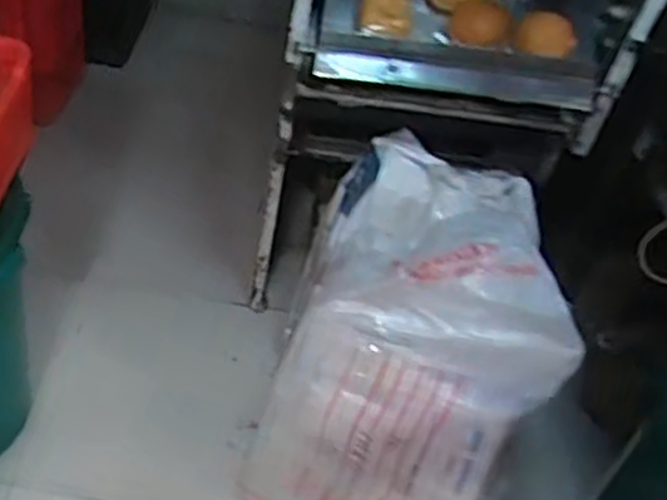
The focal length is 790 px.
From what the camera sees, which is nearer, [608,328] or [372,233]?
[372,233]

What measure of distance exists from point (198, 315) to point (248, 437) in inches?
13.58

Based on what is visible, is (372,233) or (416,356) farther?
(372,233)

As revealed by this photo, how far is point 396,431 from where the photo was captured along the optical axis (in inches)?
49.35

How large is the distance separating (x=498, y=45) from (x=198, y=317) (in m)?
0.86

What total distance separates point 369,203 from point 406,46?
0.25 m

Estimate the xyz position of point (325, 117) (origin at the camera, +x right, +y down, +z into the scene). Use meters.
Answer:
(-0.019, -0.249, 1.518)

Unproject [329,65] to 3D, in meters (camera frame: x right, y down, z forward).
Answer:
(-0.011, -0.297, 1.312)

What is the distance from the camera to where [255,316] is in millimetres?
1820

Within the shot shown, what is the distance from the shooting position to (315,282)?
1341 mm

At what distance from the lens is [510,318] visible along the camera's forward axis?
120.5 cm

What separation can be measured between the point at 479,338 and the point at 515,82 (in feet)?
1.36

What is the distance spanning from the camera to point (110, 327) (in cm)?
188.0

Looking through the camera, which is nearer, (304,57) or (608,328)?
(304,57)

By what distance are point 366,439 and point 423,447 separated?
89 mm

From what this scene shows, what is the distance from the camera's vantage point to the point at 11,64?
1.18 m

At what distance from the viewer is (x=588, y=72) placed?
1.35 meters

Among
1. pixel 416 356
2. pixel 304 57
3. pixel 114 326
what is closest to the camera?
pixel 416 356

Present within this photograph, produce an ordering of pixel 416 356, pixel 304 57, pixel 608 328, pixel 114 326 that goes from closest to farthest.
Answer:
1. pixel 416 356
2. pixel 304 57
3. pixel 608 328
4. pixel 114 326

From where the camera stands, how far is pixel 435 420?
4.103 feet

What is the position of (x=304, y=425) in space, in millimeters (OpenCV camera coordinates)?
(-50, 294, 1314)

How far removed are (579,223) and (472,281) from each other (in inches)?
14.39

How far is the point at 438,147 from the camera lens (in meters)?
1.64
